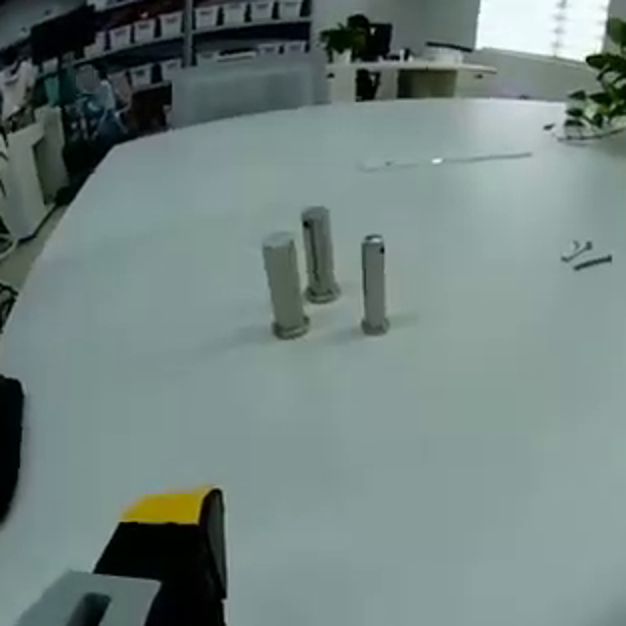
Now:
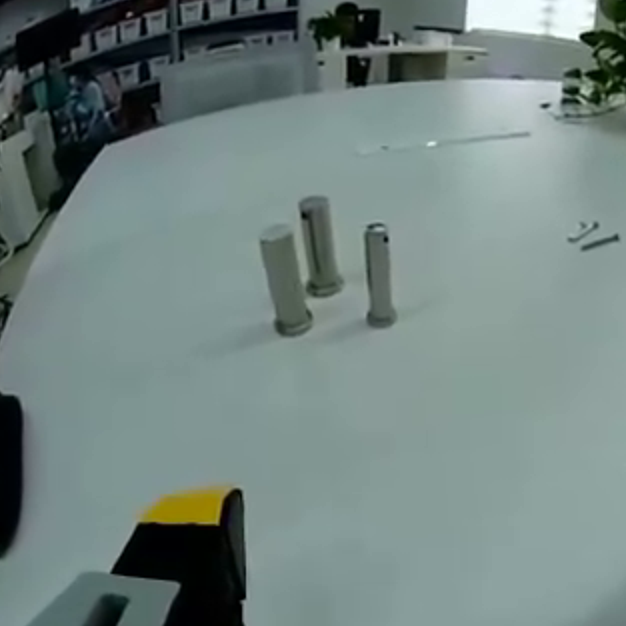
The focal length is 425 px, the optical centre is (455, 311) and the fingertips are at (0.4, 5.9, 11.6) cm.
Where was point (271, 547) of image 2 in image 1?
[259, 545]
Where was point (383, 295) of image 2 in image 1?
[378, 304]
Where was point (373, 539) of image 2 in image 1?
[357, 540]
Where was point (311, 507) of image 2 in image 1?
[298, 506]
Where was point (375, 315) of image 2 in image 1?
[368, 323]
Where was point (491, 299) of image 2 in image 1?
[485, 312]
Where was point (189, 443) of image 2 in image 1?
[182, 439]
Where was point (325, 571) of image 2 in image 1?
[309, 570]
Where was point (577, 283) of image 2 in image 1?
[573, 301]
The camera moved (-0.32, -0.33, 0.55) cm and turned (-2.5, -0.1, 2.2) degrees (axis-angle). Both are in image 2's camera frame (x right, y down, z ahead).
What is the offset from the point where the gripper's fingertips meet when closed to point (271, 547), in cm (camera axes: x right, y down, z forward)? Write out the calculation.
Match in image 1: (259, 545)
Lens distortion: too large to triangulate
Depth by eye ≈ 14.3 cm
Right of the camera ≈ -7.6 cm
Down from the camera ≈ 9.7 cm
Offset = (right, down, depth) - fingertips = (-7.6, 9.7, 14.3) - (0.4, 5.9, 11.6) = (-8.0, 3.8, 2.7) cm
Is that point where the fingertips would close? no
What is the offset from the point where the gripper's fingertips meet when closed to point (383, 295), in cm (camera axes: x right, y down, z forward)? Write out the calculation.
Match in image 1: (378, 304)
Lens distortion: small
With the camera's turn undone = (378, 304) rotated by (2.5, 0.1, -2.2) degrees = (378, 288)
Parallax in y = 288 - 295 = -7 px, too small to triangulate
Depth by eye ≈ 24.3 cm
Right of the camera = (x - centre x) · depth / focal length = (383 - 455) · 24.3 / 425 = -4.1 cm
Down from the camera = (y - centre y) · depth / focal length = (295 - 311) · 24.3 / 425 = -0.9 cm
Offset = (right, down, depth) - fingertips = (-4.1, -0.9, 24.3) - (0.4, 5.9, 11.6) = (-4.5, -6.8, 12.7) cm
Is that point where the fingertips would close? no
